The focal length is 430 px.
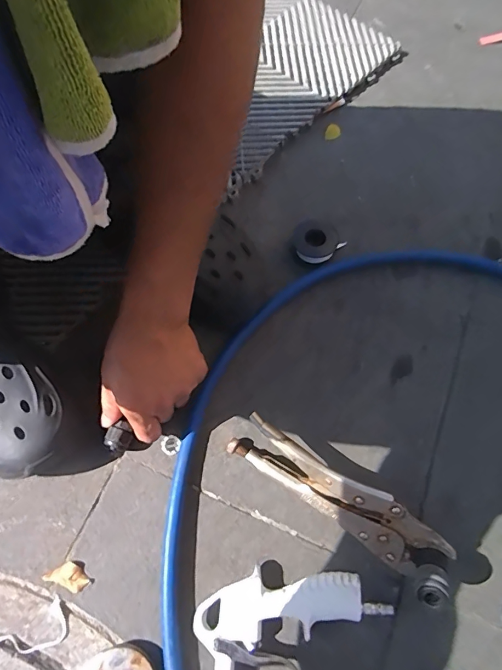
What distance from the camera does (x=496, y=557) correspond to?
1.365 feet

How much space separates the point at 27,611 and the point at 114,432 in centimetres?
17.6

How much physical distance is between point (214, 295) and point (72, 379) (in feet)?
0.603

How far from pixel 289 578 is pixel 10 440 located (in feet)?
0.962

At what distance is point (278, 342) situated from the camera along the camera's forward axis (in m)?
0.497

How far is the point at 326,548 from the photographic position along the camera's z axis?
417 mm

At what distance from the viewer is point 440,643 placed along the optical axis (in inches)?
15.54

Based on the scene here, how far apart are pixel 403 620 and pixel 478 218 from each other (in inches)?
19.56

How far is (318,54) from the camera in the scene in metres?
0.694

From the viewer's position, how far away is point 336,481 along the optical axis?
409 mm

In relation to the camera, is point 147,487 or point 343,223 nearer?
point 147,487

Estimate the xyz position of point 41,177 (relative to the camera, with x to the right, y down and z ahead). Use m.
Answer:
(-0.087, -0.066, 0.177)

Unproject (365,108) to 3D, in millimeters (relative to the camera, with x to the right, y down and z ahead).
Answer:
(175, -346, 651)

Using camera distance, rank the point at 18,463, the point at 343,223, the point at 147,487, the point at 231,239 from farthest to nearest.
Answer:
1. the point at 343,223
2. the point at 231,239
3. the point at 147,487
4. the point at 18,463

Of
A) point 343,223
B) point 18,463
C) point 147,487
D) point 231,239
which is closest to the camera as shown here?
point 18,463

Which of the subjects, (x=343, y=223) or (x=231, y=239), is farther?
(x=343, y=223)

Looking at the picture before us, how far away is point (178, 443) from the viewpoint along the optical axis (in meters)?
0.448

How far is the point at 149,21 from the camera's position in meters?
0.175

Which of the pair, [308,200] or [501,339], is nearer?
[501,339]

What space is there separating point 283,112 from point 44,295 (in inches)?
17.12

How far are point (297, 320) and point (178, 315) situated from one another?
0.173 m

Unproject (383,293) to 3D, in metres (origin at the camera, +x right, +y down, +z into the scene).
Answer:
(0.165, -0.051, 0.527)

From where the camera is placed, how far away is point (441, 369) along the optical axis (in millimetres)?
493
